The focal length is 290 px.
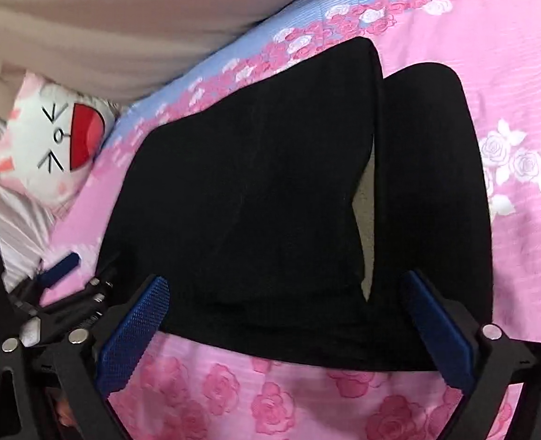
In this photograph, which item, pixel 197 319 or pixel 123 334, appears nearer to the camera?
pixel 123 334

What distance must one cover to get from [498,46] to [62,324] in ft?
1.214

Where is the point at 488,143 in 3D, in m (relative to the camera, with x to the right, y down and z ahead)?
(0.123, -0.040, 0.123)

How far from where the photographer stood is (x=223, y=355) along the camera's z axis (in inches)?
6.57

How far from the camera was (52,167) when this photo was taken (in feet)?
1.926

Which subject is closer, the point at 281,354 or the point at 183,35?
the point at 281,354

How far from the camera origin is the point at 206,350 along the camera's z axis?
6.97 inches

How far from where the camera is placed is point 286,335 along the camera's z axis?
14.5 cm

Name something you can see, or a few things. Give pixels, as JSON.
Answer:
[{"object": "pants", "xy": [267, 204]}]

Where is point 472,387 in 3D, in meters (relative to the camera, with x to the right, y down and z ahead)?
(0.047, 0.042, 0.047)

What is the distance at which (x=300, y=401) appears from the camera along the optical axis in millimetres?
126

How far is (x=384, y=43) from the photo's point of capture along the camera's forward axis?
21.5 centimetres

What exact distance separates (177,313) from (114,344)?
0.132 meters

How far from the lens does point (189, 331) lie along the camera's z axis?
0.613 feet

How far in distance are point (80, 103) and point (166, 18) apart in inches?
16.19

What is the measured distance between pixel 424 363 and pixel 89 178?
31.35 inches

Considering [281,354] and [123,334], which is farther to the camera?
[281,354]

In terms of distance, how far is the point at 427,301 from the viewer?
88 millimetres
